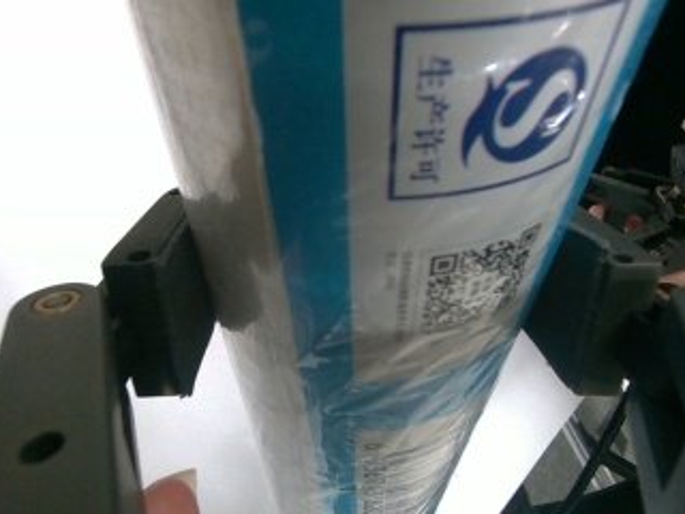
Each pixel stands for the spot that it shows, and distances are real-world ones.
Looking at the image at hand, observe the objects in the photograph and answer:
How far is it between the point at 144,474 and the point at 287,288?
21.3 centimetres

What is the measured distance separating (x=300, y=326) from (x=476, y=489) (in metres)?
0.332

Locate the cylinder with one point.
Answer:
(397, 247)

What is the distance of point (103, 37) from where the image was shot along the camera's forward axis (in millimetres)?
317

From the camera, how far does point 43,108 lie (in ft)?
0.897

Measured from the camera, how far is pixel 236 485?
0.829 ft

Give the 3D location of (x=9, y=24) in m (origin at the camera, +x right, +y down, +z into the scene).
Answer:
(-0.206, -0.144, 0.282)

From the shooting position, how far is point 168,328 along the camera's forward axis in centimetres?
7.9

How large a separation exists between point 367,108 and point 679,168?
37.9 centimetres

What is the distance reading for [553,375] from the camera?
17.57 inches

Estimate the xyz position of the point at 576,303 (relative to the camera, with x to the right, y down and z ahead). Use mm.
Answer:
(44, 9, 88)

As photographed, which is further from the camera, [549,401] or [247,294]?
[549,401]

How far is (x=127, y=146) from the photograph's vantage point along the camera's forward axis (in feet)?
0.965

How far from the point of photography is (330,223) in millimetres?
59

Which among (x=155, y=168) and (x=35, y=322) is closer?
(x=35, y=322)

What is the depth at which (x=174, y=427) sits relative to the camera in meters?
0.246

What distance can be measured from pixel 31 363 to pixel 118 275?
1.9cm

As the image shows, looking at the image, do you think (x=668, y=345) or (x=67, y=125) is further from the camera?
(x=67, y=125)
